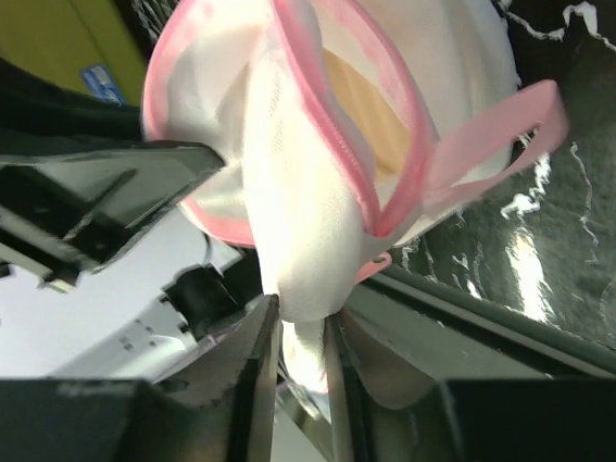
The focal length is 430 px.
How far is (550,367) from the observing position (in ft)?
0.832

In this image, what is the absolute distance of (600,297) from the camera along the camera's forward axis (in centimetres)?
19.8

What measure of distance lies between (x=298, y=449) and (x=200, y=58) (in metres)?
2.703

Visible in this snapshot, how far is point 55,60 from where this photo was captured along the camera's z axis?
452 millimetres

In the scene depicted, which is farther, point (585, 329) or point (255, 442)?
point (585, 329)

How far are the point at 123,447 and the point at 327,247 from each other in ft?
0.308

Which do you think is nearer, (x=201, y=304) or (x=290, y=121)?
(x=290, y=121)

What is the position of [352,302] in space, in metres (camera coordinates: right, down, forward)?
(0.047, 0.075, 0.444)

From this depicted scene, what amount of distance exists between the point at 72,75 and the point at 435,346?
462 millimetres

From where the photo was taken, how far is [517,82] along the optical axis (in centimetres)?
17.3

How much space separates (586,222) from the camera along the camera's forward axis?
184 millimetres

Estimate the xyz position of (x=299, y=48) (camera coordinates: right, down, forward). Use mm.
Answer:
(-3, -52, 123)

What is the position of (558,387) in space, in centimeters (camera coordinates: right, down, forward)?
(2.0, 1.3, 3.3)

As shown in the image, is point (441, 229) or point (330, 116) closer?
point (330, 116)

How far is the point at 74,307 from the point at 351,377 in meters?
0.817

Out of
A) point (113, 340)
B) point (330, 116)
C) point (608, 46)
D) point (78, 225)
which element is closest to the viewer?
point (330, 116)

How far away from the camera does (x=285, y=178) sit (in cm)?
13.2

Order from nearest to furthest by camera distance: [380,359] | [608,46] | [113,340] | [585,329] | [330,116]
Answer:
1. [380,359]
2. [330,116]
3. [608,46]
4. [585,329]
5. [113,340]

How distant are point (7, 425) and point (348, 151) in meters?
0.098

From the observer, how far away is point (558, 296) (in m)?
0.218

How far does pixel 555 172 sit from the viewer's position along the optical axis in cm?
18.3

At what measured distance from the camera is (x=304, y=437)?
2549mm

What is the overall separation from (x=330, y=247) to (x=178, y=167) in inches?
3.45
